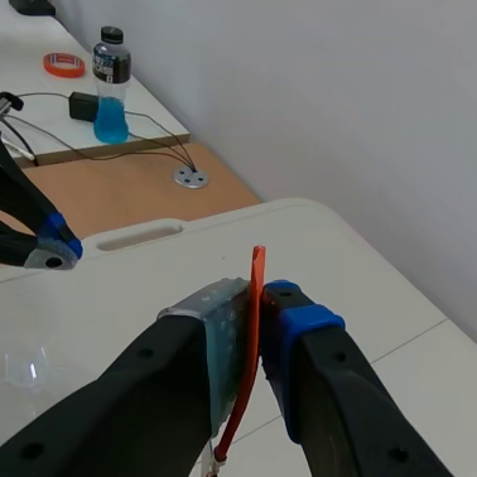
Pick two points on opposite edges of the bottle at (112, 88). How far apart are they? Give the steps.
Actual size ~ 22.0 cm
Endpoints: (112, 27), (112, 143)
Apparent size = 143 - 27 = 116 px
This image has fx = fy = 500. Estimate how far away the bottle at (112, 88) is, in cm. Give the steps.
Distance from the camera = focal length * actual size / apparent size = 500 * 22.0 / 116 = 94.8 cm
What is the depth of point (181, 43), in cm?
104.8
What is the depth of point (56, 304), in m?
0.467
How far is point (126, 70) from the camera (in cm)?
92.3
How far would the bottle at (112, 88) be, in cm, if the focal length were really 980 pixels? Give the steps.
Distance from the camera = focal length * actual size / apparent size = 980 * 22.0 / 116 = 185.9 cm
